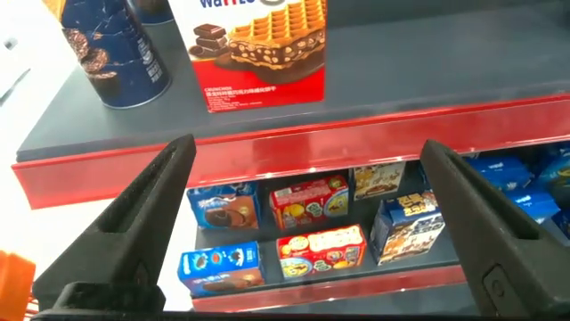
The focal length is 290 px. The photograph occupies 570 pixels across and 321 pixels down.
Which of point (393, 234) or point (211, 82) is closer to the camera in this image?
point (211, 82)

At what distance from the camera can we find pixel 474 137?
23.1 centimetres

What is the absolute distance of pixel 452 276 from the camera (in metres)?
0.535

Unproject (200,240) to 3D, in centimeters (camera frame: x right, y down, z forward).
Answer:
(-17.1, 15.5, 59.2)

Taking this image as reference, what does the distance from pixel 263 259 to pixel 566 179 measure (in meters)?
0.607

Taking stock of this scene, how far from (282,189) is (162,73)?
0.337m

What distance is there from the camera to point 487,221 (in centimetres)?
8.4

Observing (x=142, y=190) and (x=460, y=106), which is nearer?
(x=142, y=190)

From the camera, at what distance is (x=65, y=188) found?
0.234 metres

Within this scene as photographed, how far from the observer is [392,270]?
1.687 feet

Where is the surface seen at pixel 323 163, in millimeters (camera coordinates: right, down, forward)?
(32, -1, 236)

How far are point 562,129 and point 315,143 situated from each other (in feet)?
0.657

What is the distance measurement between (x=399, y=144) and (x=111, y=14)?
9.27 inches

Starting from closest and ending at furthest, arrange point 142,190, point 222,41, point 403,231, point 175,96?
point 142,190 < point 222,41 < point 175,96 < point 403,231

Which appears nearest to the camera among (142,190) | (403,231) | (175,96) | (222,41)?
(142,190)

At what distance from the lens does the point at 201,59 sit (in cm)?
20.2

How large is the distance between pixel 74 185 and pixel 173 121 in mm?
95

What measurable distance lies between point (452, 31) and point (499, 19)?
58 millimetres

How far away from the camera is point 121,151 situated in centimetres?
22.5

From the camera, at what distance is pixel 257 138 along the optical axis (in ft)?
0.730

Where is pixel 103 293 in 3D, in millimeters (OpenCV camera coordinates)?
(-40, 29, 64)

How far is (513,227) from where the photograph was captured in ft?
0.272

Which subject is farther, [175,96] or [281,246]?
[281,246]
